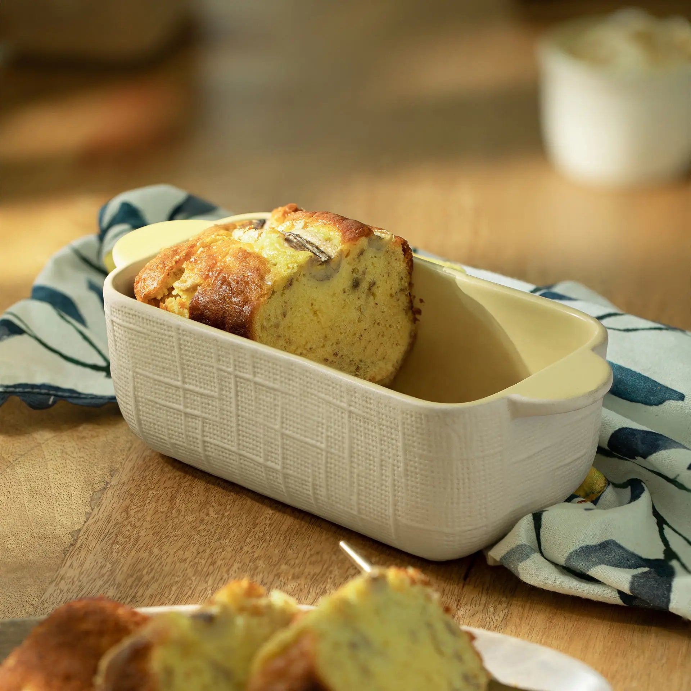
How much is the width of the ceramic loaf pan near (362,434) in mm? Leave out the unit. 130
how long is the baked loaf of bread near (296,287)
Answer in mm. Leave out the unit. 134
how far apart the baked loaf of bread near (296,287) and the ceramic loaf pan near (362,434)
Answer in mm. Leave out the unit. 97
